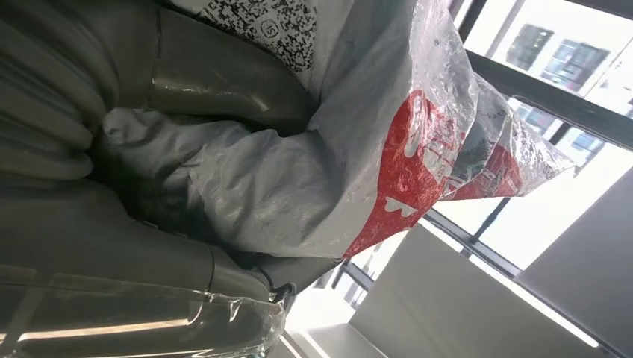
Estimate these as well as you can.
Prompt: What's the distance from my viewpoint to the surface at (594,189) in meters? Leave out the unit.
Response: 1.69

Prompt: Find out if the surface at (589,106) is farther than 2.6 m from the camera
Response: no

Prompt: Please report the distance between the lens and the surface at (563,30). Report lengths in meters. Leave out the unit.
Response: 1.63

